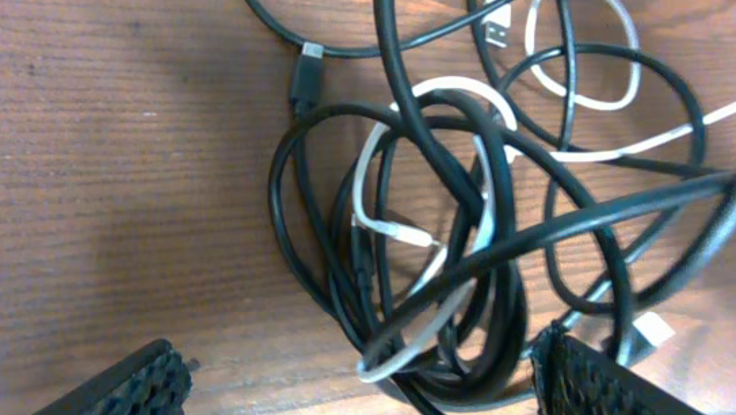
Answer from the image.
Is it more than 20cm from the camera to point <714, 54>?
Yep.

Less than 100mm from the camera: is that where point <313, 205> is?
Nope.

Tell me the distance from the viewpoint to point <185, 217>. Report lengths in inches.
6.1

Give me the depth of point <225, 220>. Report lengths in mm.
160

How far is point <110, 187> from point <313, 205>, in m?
0.070

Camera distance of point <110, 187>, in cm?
14.8

